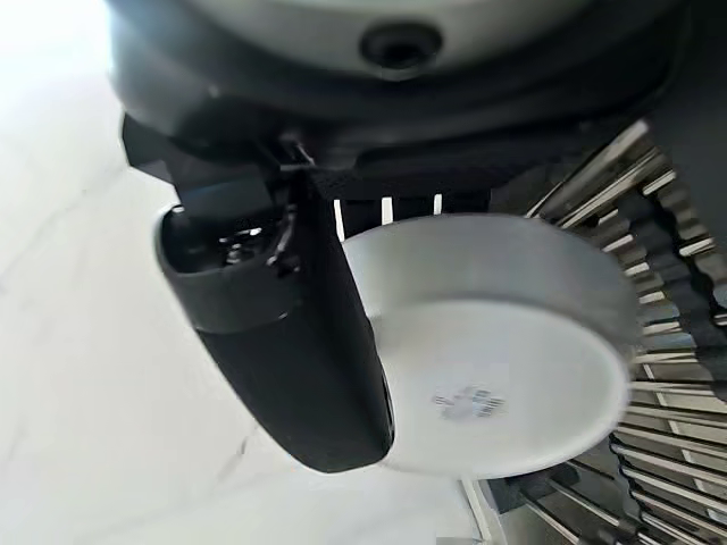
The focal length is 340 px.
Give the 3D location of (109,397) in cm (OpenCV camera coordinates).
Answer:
(-34.3, 15.4, 46.2)

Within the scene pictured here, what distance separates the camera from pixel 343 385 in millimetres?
72

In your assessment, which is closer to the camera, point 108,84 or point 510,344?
point 510,344

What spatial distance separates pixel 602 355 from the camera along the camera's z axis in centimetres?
11.2

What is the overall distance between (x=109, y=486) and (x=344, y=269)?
559mm

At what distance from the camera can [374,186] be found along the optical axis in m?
0.072

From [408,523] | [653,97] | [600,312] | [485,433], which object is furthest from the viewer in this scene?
[408,523]

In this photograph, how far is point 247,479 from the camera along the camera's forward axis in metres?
0.443

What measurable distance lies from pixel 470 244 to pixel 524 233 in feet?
0.061

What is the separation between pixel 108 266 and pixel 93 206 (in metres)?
0.097

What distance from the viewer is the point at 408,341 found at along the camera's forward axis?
4.62 inches

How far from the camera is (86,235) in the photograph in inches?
19.56

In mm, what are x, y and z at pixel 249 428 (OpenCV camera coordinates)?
(-152, 192, 455)

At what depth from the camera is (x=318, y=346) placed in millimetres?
64

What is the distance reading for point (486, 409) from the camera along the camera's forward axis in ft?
0.458

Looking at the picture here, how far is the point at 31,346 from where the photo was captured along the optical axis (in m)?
0.467

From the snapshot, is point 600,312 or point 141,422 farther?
point 141,422

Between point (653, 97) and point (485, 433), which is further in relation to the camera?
point (485, 433)

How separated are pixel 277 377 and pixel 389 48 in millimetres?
57

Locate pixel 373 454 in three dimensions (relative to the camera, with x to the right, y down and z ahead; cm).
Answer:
(0.2, 4.5, 9.1)

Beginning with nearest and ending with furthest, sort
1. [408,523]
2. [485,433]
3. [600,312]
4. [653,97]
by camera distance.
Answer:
[653,97] < [600,312] < [485,433] < [408,523]

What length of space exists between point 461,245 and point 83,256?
0.580 meters
